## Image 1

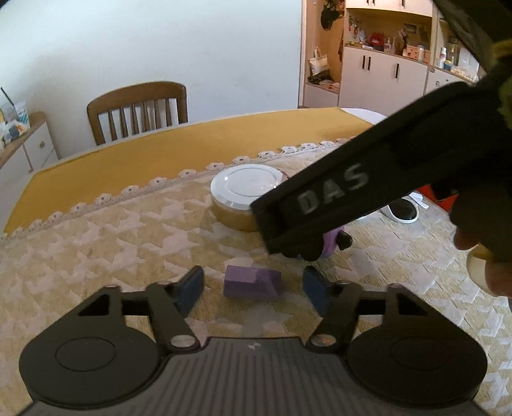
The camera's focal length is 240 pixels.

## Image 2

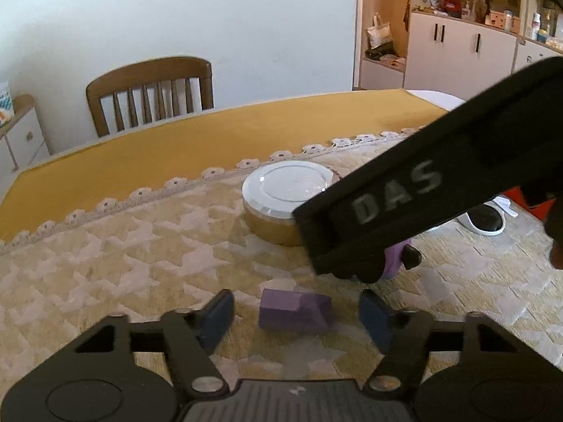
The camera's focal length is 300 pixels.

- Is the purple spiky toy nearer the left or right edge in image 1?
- Right.
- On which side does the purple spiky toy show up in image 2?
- Right.
